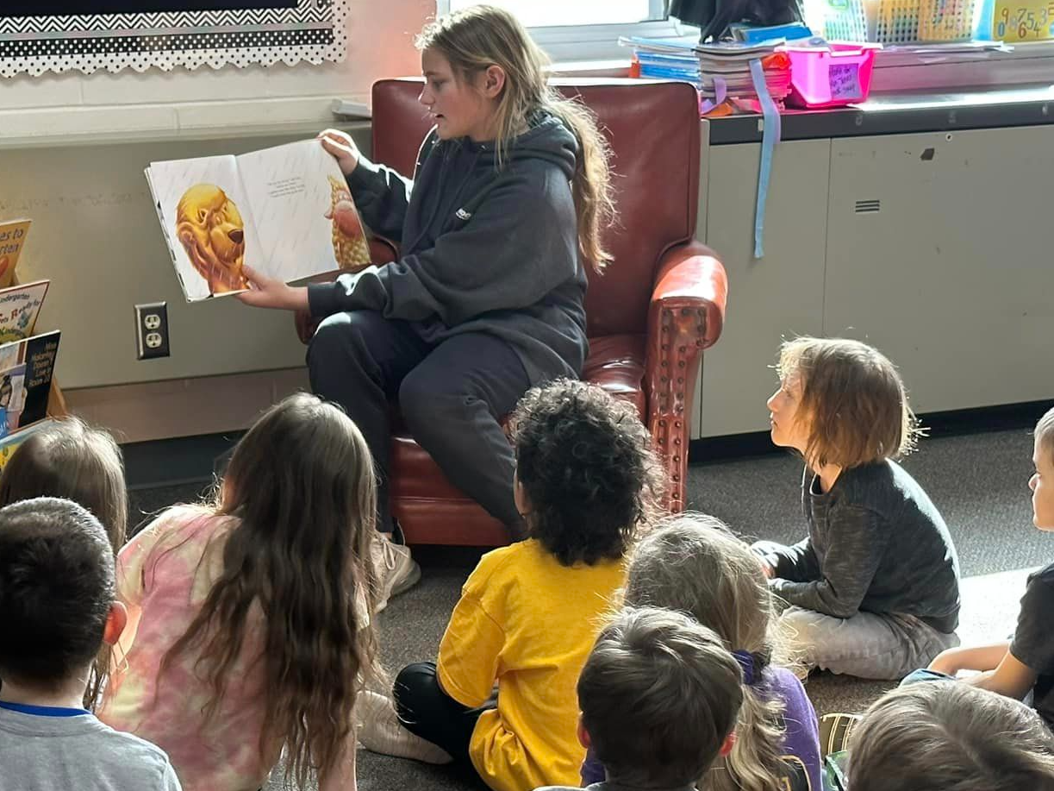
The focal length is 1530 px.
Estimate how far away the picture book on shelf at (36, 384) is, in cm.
331.6
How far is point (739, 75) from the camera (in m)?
3.863
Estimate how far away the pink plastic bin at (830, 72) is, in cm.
387.1
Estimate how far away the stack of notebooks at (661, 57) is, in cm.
397.1
